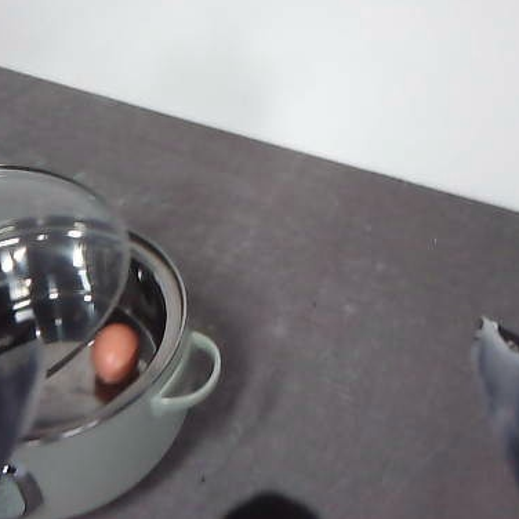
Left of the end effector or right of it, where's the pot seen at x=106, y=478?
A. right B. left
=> B
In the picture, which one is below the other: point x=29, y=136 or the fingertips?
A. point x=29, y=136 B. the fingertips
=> B
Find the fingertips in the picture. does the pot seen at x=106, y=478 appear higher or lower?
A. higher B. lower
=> B
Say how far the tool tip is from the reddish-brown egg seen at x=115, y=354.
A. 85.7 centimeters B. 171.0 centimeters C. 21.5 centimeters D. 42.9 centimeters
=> D
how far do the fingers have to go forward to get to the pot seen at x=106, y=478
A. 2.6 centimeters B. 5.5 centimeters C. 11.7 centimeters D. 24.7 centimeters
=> D
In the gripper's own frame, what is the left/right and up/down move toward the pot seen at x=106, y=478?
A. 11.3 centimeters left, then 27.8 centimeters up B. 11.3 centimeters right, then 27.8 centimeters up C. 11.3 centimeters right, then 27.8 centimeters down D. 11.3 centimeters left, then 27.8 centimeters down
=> D
